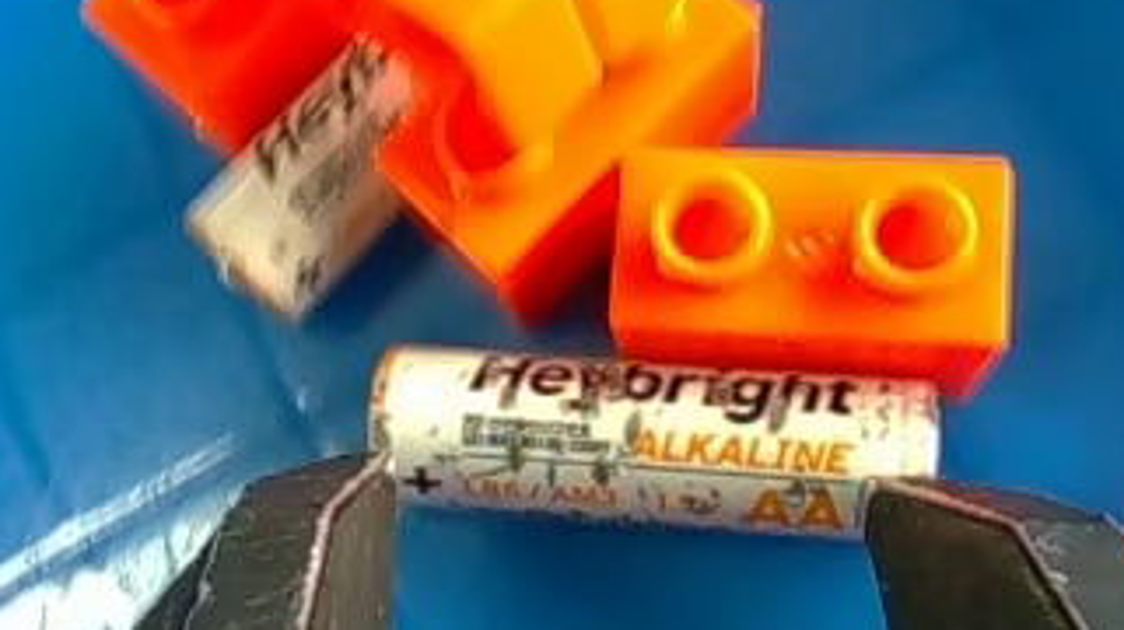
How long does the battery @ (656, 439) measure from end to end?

49 millimetres.

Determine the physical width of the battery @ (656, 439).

14 millimetres.

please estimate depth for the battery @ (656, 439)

117 millimetres.

